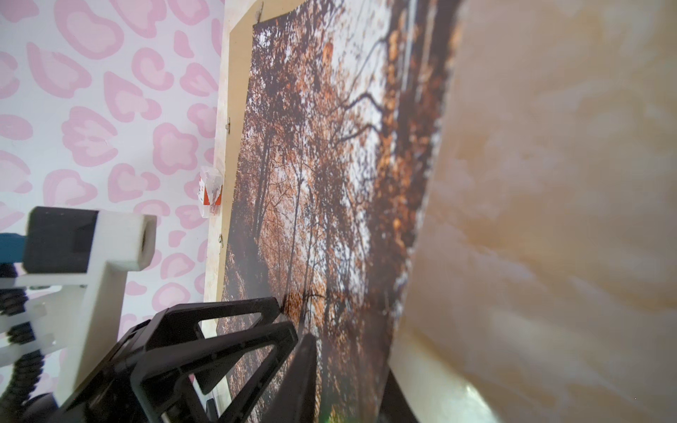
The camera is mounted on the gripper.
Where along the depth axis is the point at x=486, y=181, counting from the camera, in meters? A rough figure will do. Around 0.08 m.
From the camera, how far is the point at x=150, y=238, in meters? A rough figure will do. The depth is 0.15 m.
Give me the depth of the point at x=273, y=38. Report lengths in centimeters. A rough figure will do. About 20 cm from the camera.
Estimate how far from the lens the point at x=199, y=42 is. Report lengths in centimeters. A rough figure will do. Close to 43 cm.
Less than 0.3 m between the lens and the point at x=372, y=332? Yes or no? yes
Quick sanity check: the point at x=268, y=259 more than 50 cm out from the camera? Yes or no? no
